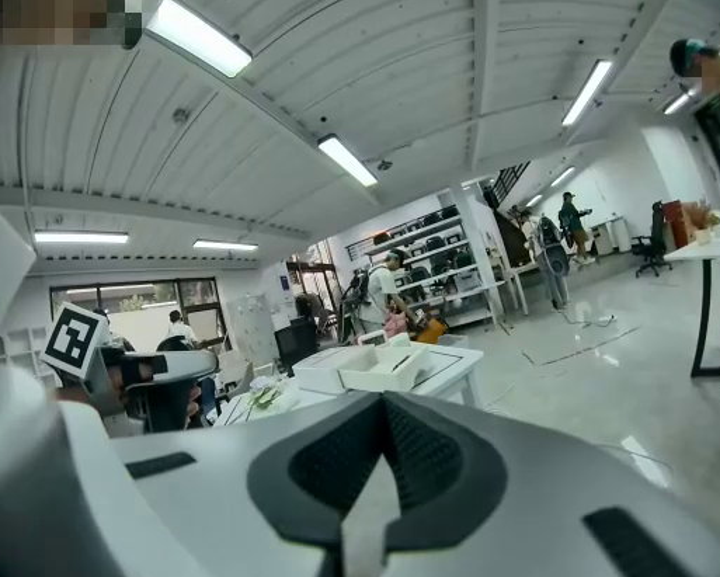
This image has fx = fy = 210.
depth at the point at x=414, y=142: 217 centimetres
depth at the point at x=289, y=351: 229 centimetres
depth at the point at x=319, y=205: 365 centimetres
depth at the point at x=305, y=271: 541 centimetres
